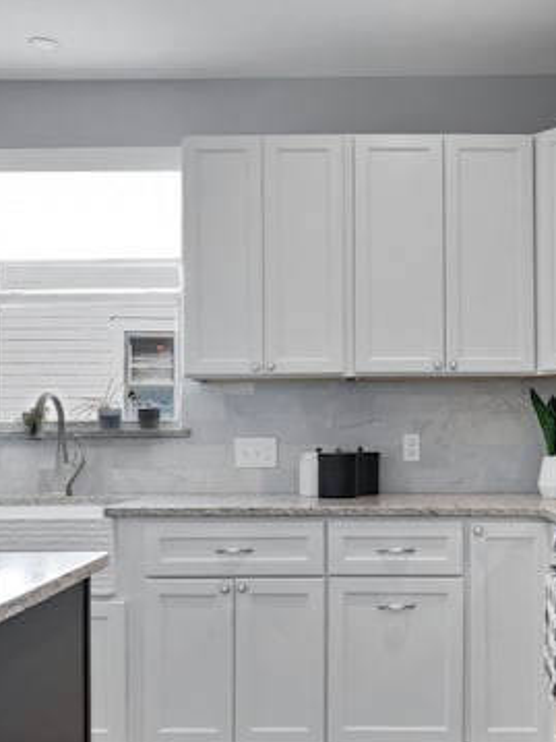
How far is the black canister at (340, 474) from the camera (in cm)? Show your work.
Edge pixels: (338, 449), (338, 498)
True span ≈ 18.3 cm
Span in pixels = 498 − 449 = 49 px
Focal length ≈ 900 px
Distance = focal length × true span ÷ span in pixels = 900 × 18.3 ÷ 49 = 336.1 cm
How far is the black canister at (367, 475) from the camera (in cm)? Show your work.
Edge pixels: (366, 449), (366, 496)
True span ≈ 18.3 cm
Span in pixels = 496 − 449 = 47 px
Distance = focal length × true span ÷ span in pixels = 900 × 18.3 ÷ 47 = 350.4 cm
